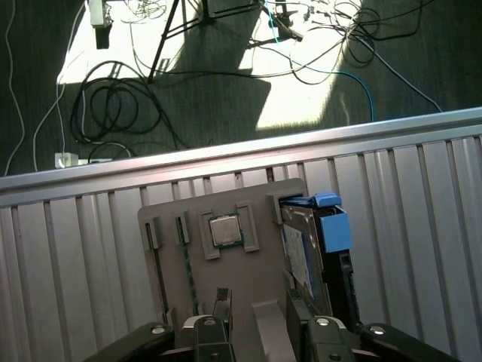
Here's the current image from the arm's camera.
1. gripper aperture needed for the processor chip? In centimeters, please.
Approx. 3.5 cm
2. Tell which is farther away: the memory stick or the disk.
The memory stick
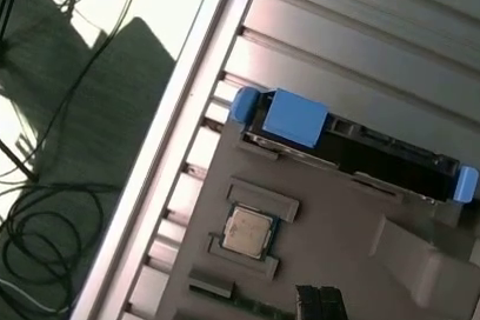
3. Tell which is farther away: the grey fixture plate or the disk.
The grey fixture plate
